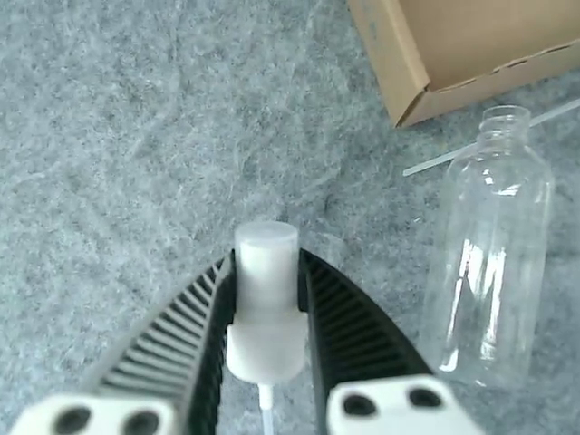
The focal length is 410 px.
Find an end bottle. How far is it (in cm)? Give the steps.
Pixel: (489, 263)
Endpoints: (468, 383), (512, 105)
Size in the image = sqrt((512 - 468)**2 + (383 - 105)**2) = 281 px
Real size ~ 12.7 cm
Distance from the camera = focal length * real size / size in the image = 410 * 12.7 / 281 = 18.5 cm
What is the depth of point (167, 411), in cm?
7.2
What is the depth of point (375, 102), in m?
0.194
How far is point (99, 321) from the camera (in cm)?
20.3
